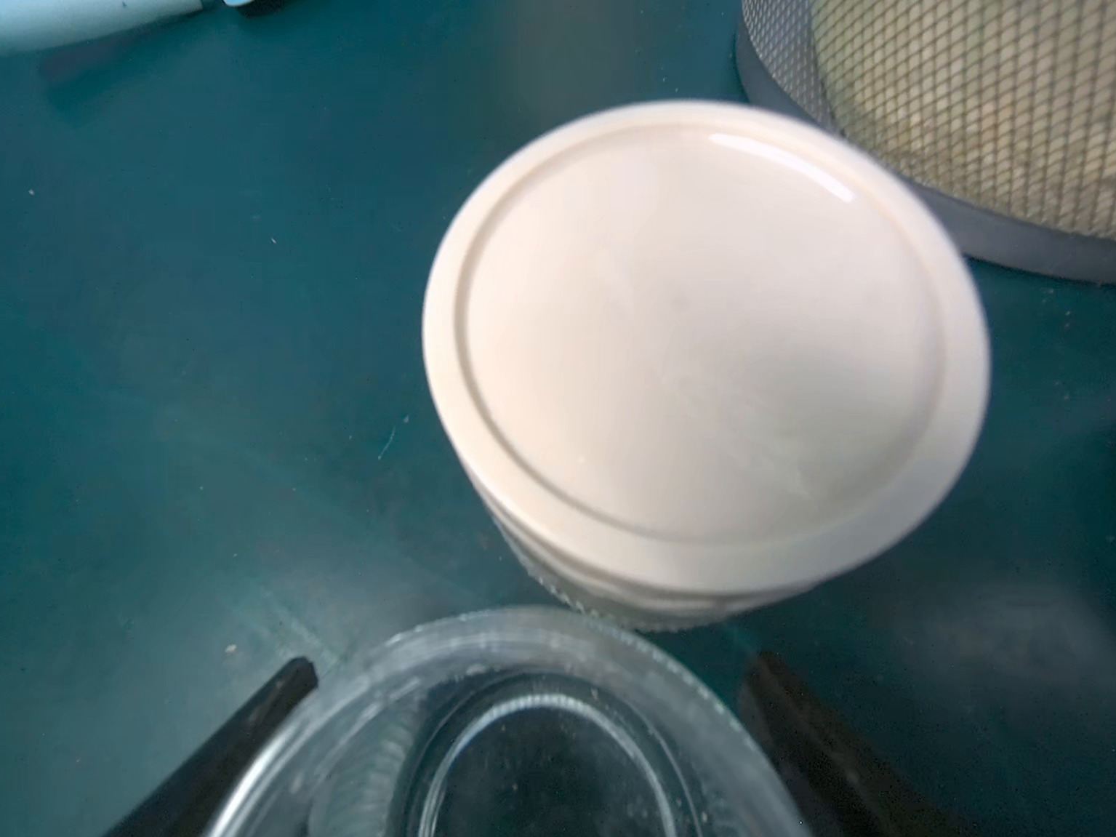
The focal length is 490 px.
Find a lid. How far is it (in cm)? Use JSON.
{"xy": [709, 334], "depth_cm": 7.5}
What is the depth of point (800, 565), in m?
0.06
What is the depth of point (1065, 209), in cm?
13.5
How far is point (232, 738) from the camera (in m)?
0.07
